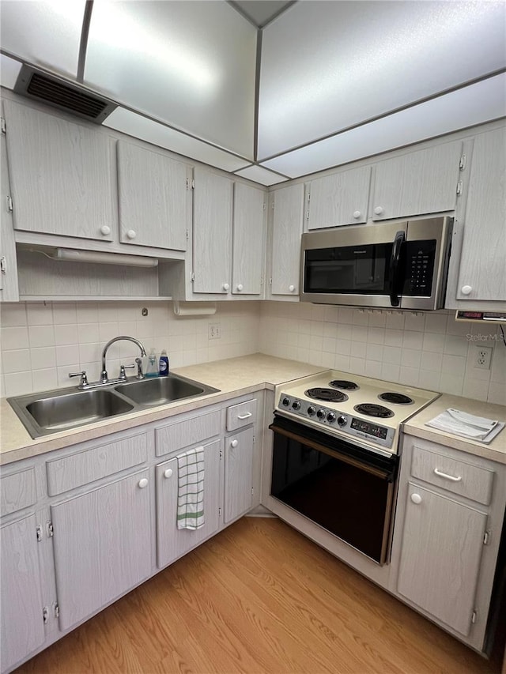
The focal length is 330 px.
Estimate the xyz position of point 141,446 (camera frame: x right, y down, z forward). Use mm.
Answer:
(-512, 500, 1504)

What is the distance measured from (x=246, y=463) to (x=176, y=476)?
0.53 metres

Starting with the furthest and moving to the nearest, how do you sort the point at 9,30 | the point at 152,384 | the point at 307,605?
the point at 152,384 > the point at 307,605 > the point at 9,30

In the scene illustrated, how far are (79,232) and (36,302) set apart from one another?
452 millimetres

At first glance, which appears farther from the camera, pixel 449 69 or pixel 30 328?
pixel 30 328

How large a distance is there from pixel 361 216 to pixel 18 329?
189 cm

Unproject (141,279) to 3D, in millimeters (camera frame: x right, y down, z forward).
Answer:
(-713, -368, 2092)

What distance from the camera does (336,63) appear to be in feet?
3.82

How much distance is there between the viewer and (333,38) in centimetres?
108

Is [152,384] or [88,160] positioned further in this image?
[152,384]

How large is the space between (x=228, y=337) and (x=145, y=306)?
2.50 feet

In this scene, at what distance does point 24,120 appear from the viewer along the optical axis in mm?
1314

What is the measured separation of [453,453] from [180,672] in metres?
1.44

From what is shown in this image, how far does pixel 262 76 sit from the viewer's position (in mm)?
1270

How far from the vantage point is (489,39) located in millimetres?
1020

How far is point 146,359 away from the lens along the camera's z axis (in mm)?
2057

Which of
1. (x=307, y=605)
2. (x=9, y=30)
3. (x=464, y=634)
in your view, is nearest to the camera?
(x=9, y=30)

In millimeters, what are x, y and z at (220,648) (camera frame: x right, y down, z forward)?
(-141, 1368, 1441)

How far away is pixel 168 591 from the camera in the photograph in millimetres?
1700

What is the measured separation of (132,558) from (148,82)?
202 cm

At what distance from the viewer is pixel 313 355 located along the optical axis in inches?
99.3

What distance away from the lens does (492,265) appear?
1.45 metres
